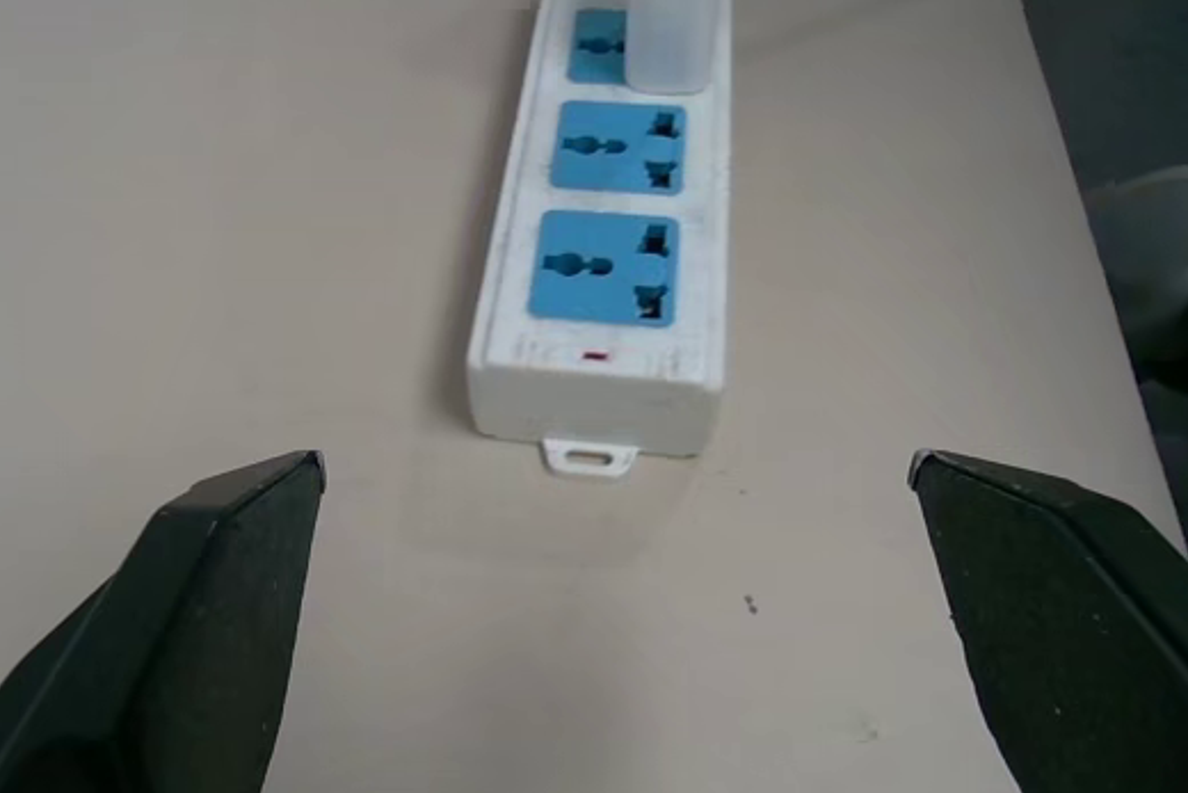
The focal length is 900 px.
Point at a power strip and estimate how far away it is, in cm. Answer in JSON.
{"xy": [599, 337], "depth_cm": 19.7}
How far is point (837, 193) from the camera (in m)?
0.257
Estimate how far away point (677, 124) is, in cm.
22.7
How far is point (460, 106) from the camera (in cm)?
28.3
